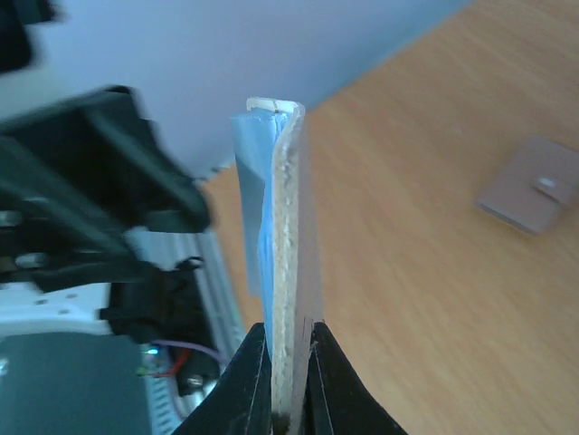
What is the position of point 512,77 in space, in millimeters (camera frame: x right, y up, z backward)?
(310, 188, -483)

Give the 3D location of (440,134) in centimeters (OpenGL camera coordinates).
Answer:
(21.3, 11.2, -49.2)

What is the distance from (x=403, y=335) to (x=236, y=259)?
0.870ft

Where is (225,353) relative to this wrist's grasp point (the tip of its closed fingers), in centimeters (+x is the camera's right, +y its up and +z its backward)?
(-8.5, -15.6, -39.1)

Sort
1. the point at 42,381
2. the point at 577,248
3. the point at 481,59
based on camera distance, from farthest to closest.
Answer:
the point at 42,381 > the point at 481,59 > the point at 577,248

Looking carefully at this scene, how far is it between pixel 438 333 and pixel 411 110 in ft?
1.06

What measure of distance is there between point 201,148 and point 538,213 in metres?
0.55

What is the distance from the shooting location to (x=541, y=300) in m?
0.36

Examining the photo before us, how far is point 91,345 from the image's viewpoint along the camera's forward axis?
23.44 inches

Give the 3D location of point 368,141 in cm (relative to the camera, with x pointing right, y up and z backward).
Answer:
(12.4, 11.1, -54.0)

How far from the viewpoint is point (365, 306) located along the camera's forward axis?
433 millimetres

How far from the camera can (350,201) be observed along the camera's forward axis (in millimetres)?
507

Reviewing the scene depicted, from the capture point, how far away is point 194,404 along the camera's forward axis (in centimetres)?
46.7

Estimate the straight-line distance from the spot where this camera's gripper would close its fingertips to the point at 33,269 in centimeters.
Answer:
11.7

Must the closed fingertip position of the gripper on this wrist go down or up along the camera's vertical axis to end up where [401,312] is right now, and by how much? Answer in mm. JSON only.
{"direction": "down", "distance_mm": 79}

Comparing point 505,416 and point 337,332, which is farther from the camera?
point 337,332

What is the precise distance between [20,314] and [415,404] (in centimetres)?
42.9

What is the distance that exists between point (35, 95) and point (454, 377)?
0.66 metres

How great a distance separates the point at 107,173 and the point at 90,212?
0.232 ft

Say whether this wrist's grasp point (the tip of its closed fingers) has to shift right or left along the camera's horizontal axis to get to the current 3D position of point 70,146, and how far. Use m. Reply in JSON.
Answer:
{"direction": "left", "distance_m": 0.097}

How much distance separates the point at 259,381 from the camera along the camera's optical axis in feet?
0.21

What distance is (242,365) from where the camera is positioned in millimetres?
69

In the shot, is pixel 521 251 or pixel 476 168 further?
pixel 476 168

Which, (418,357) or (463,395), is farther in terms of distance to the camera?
(418,357)

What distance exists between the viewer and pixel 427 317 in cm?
39.8

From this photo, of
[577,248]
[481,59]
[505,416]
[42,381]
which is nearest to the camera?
[505,416]

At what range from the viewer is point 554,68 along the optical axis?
46.3cm
